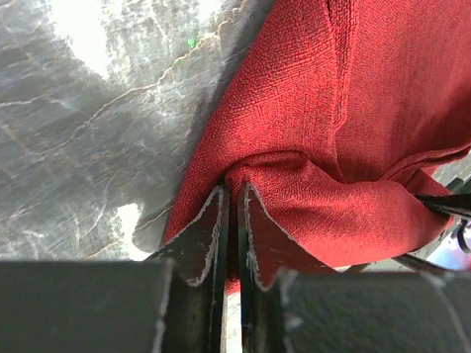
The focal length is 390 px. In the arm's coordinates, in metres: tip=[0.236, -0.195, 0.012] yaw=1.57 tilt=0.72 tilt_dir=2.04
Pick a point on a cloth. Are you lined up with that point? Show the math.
Cloth: pixel (354, 95)
Going straight down, the gripper lands at: (220, 181)
Error right in the image ≈ 0.079 m
Error up in the image ≈ 0.014 m
Image right, in the arm's axes = (cos(yaw), sin(yaw)) = (cos(1.57), sin(1.57)) = (0.001, 1.000)
Image up, in the arm's axes = (-sin(yaw), cos(yaw)) = (-1.000, 0.001)
Move = error right × image right + error up × image up = 0.079 × (0.001, 1.000) + 0.014 × (-1.000, 0.001) = (-0.014, 0.079) m
New position = tip + move = (0.236, -0.195) + (-0.014, 0.079) = (0.222, -0.116) m
Distance to move = √((-0.014)² + 0.079²) = 0.080 m
Lined up (within 0.02 m)? 0.080 ≥ 0.02, so no
